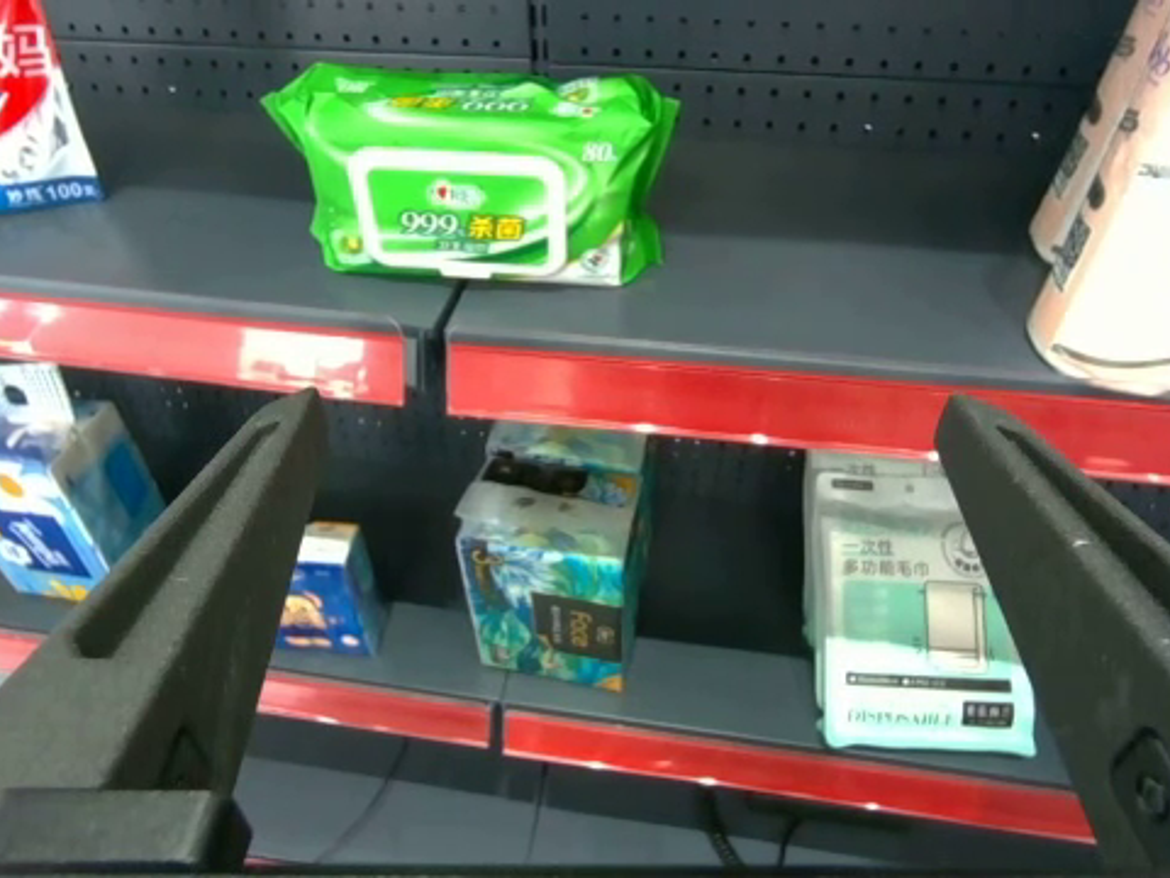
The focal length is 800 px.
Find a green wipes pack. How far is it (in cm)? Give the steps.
Pixel: (461, 179)
Opposite edges: (308, 167), (649, 181)
Apparent size = sqrt((649 - 308)**2 + (181 - 167)**2) = 341 px
Real size ~ 18.3 cm
Depth = focal length * real size / apparent size = 800 * 18.3 / 341 = 42.9 cm
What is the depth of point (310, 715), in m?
0.696
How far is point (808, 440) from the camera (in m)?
0.427
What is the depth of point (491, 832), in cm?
92.6
